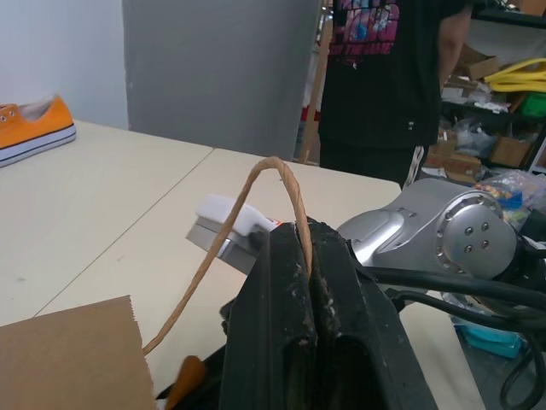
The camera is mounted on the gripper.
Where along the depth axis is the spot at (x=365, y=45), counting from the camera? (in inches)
approximately 34.1 inches
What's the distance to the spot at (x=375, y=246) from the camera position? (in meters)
approximately 0.192 meters
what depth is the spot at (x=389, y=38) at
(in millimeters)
approximately 849 millimeters
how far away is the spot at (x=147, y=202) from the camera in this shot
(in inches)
approximately 18.1 inches
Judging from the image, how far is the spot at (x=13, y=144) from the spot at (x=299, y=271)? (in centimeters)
approximately 59.3 centimeters
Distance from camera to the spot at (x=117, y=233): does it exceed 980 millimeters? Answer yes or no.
no
